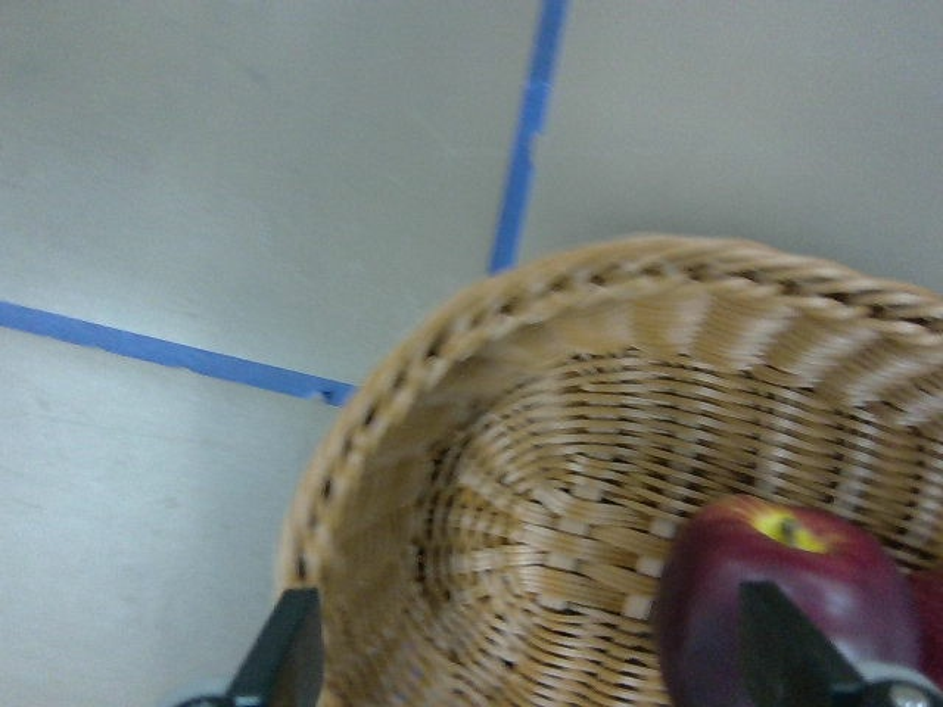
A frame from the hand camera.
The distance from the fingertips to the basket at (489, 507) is 3.9 in.
